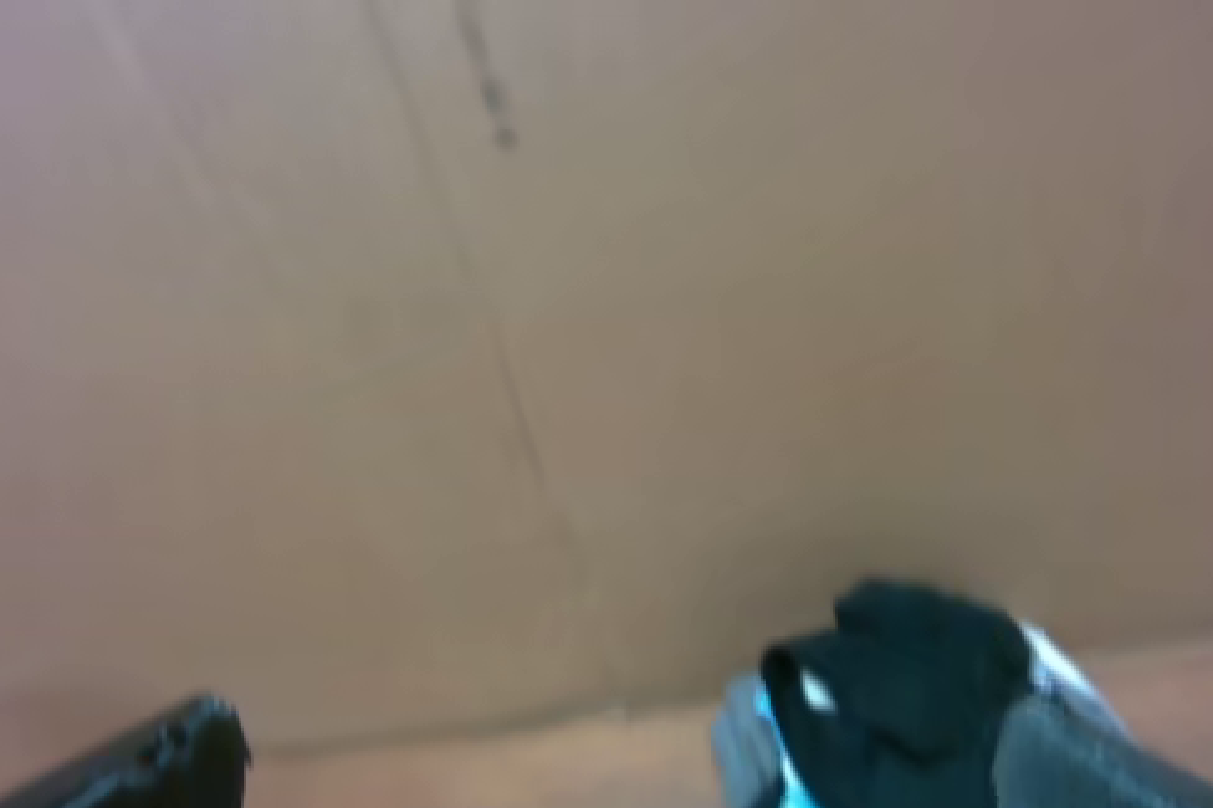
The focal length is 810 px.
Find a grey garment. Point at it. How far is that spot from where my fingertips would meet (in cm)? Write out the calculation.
Where the fingertips would meet: pixel (617, 740), depth ≈ 9.5 cm
Grey garment: pixel (744, 742), depth ≈ 66.6 cm
Forward = object depth - fingertip depth = 66.6 - 9.5 = 57.1 cm
Right of the fingertips ≈ 10.4 cm
Down from the fingertips ≈ 21.2 cm
Straight-line distance = √(forward² + right² + down²) = √(57.1² + 10.4² + 21.2²) = 61.8 cm
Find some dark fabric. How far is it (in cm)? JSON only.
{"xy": [920, 660], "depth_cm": 56.0}
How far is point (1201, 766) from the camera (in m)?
0.631
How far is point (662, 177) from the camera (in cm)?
50.1
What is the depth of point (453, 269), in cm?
53.6
